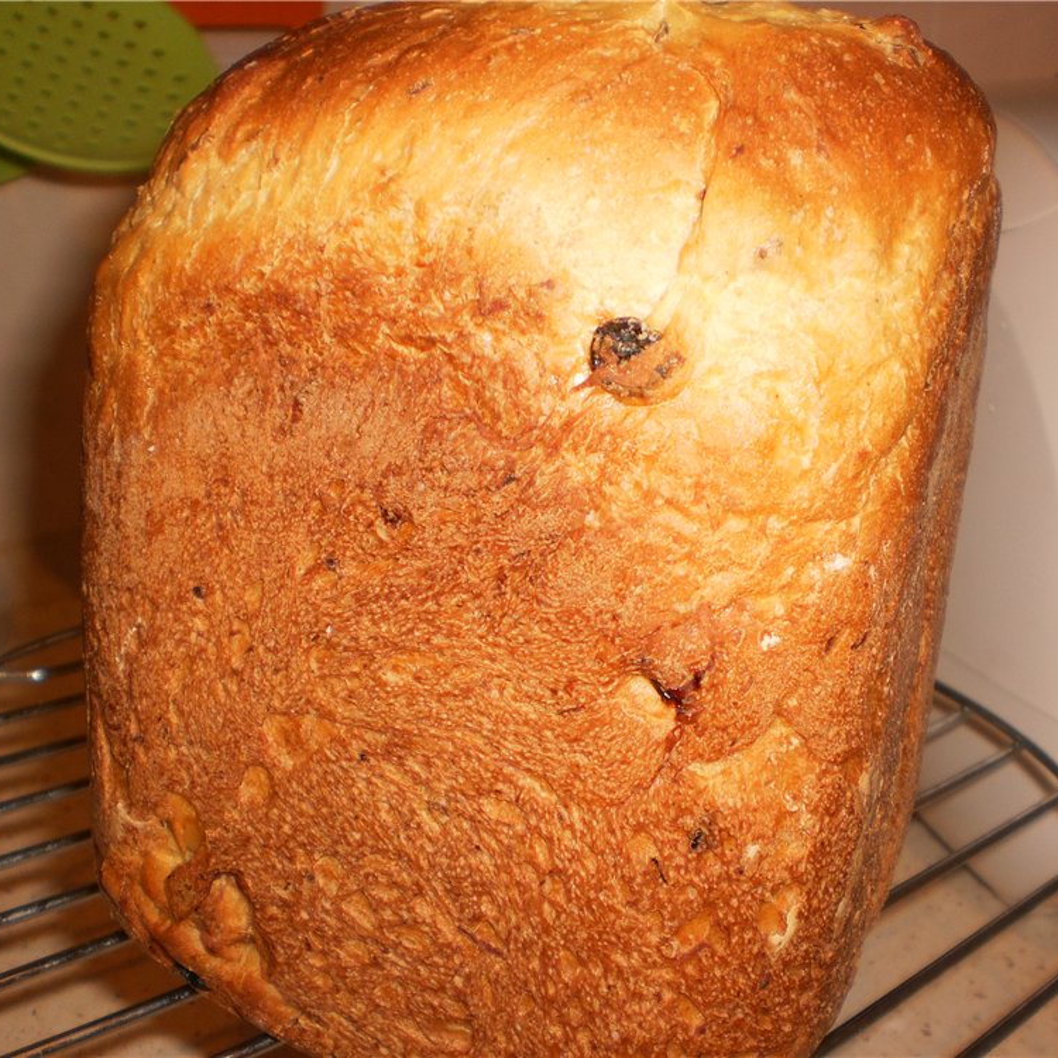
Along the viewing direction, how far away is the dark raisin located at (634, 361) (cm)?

Approximately 23.9 cm.

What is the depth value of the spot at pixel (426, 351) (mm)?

The spot at pixel (426, 351) sits about 255 mm away.

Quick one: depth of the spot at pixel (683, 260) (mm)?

238 mm or so.

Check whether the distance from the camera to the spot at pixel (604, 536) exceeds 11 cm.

Yes.

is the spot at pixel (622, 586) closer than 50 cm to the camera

Yes.

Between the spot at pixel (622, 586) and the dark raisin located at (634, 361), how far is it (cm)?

Around 3.5 cm.

